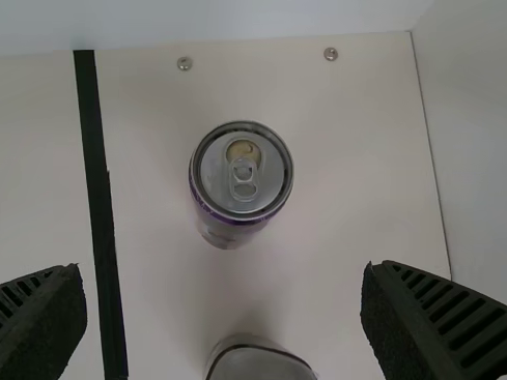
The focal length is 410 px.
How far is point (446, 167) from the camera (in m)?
0.373
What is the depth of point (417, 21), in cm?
38.7
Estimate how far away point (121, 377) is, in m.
0.343
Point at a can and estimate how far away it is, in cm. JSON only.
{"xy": [242, 166], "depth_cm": 21.6}
